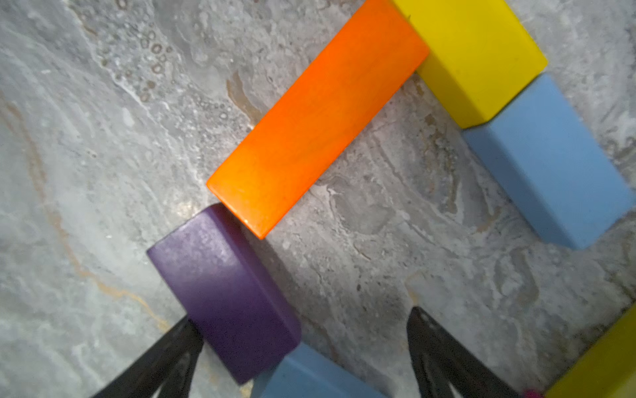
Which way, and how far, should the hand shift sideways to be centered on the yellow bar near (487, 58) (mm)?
right by 64

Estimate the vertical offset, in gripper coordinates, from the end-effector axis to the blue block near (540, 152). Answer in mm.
up by 64

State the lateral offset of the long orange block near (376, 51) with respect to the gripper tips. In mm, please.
right by 24

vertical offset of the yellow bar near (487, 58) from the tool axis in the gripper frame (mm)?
up by 93

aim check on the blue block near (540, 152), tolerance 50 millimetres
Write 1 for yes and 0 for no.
0

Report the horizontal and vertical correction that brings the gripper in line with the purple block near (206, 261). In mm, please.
left by 38, then up by 31

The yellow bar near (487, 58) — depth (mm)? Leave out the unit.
81

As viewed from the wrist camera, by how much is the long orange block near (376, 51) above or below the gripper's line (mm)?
up by 95

